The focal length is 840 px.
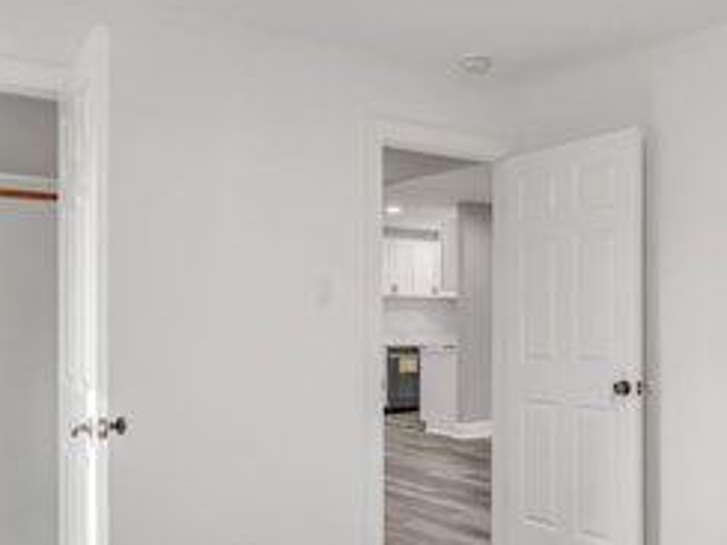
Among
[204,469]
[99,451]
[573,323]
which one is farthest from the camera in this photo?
[573,323]

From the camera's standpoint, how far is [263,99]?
11.9 feet

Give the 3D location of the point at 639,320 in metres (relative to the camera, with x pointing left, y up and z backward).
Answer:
(-1.21, -0.22, -3.73)

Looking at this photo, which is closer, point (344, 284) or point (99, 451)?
point (99, 451)

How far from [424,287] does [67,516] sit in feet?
25.7

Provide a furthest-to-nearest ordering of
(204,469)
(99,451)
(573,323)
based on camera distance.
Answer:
(573,323) → (204,469) → (99,451)

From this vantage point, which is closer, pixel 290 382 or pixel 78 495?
pixel 78 495

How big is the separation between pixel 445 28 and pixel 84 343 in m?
2.04

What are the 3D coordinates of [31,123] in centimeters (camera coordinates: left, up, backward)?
(163, 72, -416)

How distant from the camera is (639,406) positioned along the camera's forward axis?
3.69 metres

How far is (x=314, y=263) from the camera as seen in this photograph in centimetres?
372

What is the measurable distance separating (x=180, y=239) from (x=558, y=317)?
1.84 m

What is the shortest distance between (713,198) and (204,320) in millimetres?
2181

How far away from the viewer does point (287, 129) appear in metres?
3.68

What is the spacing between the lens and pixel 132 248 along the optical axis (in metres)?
3.24

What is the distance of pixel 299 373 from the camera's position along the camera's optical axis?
12.0ft

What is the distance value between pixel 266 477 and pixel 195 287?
2.83ft

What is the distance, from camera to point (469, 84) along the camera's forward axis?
430 cm

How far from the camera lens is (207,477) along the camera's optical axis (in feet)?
11.0

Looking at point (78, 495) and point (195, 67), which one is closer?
point (78, 495)

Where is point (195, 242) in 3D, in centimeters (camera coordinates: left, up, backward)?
(68, 11, -339)

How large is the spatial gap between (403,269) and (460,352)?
6.28 ft

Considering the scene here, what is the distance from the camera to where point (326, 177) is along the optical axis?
12.4 ft
